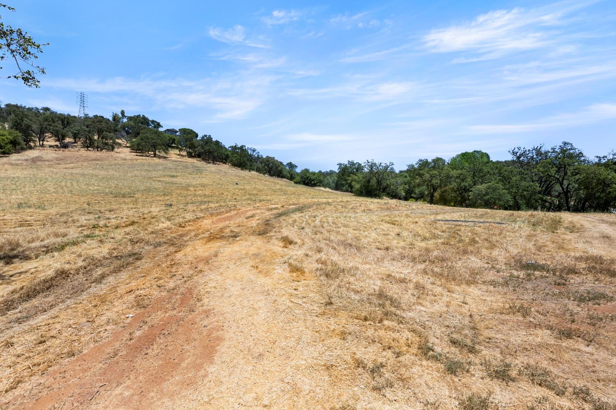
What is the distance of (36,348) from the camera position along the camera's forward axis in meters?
4.96

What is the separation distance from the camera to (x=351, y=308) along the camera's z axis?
6547mm

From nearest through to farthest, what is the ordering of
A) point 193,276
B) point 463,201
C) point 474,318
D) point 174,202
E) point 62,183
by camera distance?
point 474,318
point 193,276
point 174,202
point 62,183
point 463,201

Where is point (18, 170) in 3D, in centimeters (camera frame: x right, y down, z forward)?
(-4950, -587, 4078)

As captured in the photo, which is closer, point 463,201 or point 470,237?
point 470,237

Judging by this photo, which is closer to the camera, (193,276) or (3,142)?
(193,276)

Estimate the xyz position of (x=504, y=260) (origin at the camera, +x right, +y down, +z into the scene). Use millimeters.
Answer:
(8513, 2406, 10305)

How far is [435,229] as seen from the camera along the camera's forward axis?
14453mm

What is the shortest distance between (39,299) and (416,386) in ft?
31.8

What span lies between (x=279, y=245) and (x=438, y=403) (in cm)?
861

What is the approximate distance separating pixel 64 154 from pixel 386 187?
3365 inches

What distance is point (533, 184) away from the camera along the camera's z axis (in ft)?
122

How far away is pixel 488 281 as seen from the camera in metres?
8.50

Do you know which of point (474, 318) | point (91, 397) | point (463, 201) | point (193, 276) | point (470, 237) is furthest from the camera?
point (463, 201)

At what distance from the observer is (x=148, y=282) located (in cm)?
786

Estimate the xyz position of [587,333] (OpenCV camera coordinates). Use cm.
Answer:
(649, 298, 554)

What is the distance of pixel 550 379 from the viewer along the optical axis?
4.32 m

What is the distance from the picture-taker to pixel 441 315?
640 cm

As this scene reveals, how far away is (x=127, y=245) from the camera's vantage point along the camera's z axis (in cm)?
1084

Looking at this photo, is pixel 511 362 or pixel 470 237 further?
pixel 470 237

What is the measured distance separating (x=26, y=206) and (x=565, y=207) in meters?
69.7

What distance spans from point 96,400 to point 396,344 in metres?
5.62

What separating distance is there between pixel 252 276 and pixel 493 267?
31.4 ft
